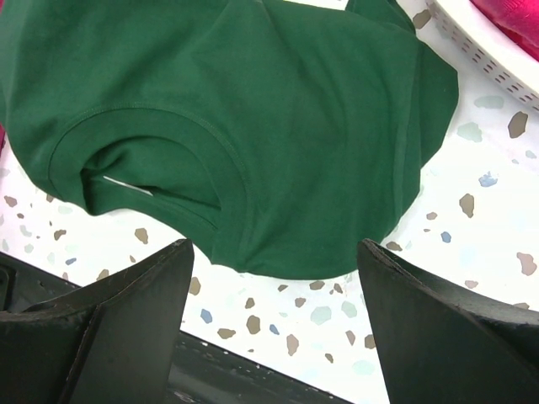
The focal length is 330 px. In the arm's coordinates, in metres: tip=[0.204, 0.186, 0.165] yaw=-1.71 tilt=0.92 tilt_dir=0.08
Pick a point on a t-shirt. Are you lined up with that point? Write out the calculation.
T-shirt: at (272, 128)
Where the gripper would land if lowered vertically: (314, 231)
Offset right in the image ≈ -0.030 m
Offset up in the image ≈ 0.080 m
Image right, in the arm's axes = (cos(yaw), sin(yaw)) = (cos(-1.71), sin(-1.71)) = (-0.139, -0.990)
Image up, in the arm's axes = (-sin(yaw), cos(yaw)) = (0.990, -0.139)
Move = offset right × image right + offset up × image up = -0.030 × (-0.139, -0.990) + 0.080 × (0.990, -0.139) = (0.083, 0.019) m
Target = tip + move = (0.204, 0.186) + (0.083, 0.019) = (0.287, 0.205) m
Length of the move = √(0.083² + 0.019²) = 0.085 m
Lined up (within 0.02 m)? 0.085 ≥ 0.02, so no
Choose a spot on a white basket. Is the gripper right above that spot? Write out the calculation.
White basket: at (485, 45)
Where the gripper would land if lowered vertically: (314, 231)
Offset right in the image ≈ 0.105 m
Offset up in the image ≈ 0.109 m
Image right, in the arm's axes = (cos(yaw), sin(yaw)) = (cos(-1.71), sin(-1.71)) = (-0.139, -0.990)
Image up, in the arm's axes = (-sin(yaw), cos(yaw)) = (0.990, -0.139)
Move = offset right × image right + offset up × image up = 0.105 × (-0.139, -0.990) + 0.109 × (0.990, -0.139) = (0.093, -0.119) m
Target = tip + move = (0.204, 0.186) + (0.093, -0.119) = (0.297, 0.067) m
Length of the move = √(0.093² + (-0.119)²) = 0.151 m
Lined up (within 0.02 m)? 0.151 ≥ 0.02, so no
